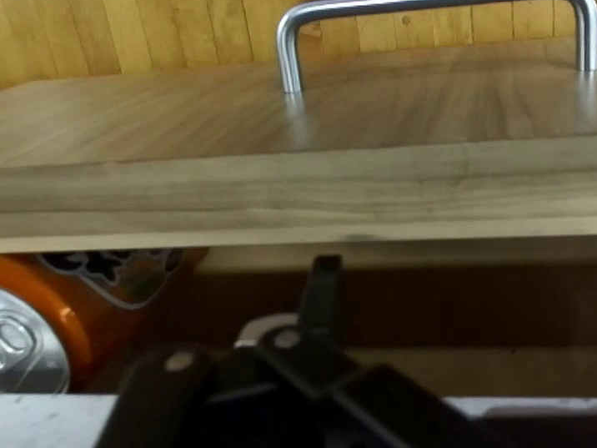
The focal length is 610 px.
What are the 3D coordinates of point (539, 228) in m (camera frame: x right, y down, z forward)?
(0.057, 0.001, 0.138)

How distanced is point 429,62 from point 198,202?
0.125 meters

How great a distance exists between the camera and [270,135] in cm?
16.8

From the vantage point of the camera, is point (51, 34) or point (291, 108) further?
point (51, 34)

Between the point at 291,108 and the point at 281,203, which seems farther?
the point at 291,108

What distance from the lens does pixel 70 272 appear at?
0.699 feet

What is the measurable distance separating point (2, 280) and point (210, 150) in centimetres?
8.6

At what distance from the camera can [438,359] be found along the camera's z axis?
226 millimetres

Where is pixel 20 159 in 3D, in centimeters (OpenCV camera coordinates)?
(-7.5, -1.8, 18.1)

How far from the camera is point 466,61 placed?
0.748 ft

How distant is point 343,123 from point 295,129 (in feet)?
0.044

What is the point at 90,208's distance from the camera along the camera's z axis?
0.171m

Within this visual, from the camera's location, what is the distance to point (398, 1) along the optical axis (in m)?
0.195

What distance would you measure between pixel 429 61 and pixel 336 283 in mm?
134

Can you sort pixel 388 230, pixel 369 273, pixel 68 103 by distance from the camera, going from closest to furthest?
pixel 388 230, pixel 68 103, pixel 369 273

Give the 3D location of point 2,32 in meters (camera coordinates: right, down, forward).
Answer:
(-0.483, -0.319, 1.088)

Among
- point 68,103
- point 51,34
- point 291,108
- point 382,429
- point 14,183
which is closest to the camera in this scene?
point 382,429

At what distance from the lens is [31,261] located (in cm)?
20.9

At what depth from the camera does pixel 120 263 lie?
9.05 inches

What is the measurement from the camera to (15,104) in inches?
10.60

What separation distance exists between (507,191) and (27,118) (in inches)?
7.11

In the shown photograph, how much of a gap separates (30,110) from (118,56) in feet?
2.777

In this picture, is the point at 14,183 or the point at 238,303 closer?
the point at 14,183
